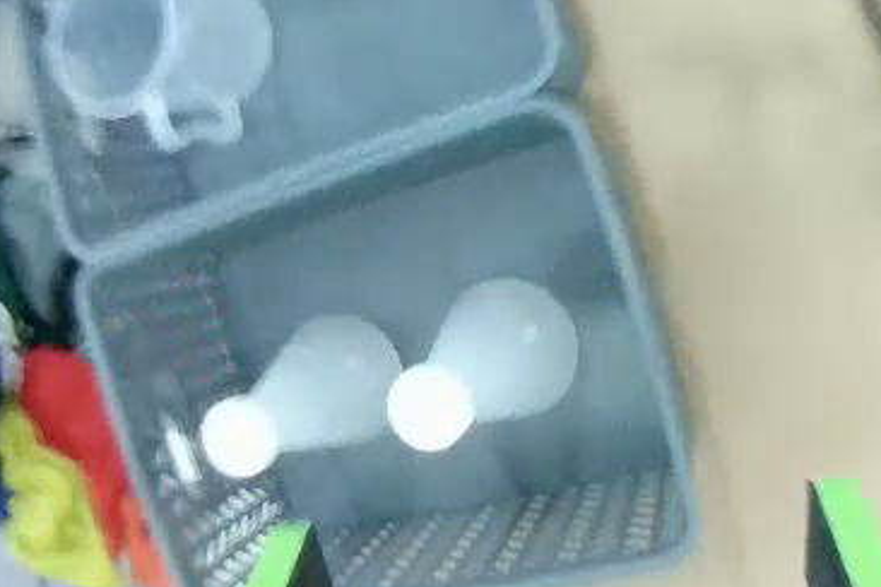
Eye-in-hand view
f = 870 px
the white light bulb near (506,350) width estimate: 7.0 centimetres
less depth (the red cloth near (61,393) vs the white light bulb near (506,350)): the white light bulb
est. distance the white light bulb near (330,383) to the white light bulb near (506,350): 10.8 centimetres
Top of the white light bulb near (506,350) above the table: 14.9 centimetres
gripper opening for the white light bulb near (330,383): 6.3 centimetres
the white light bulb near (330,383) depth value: 48.7 centimetres
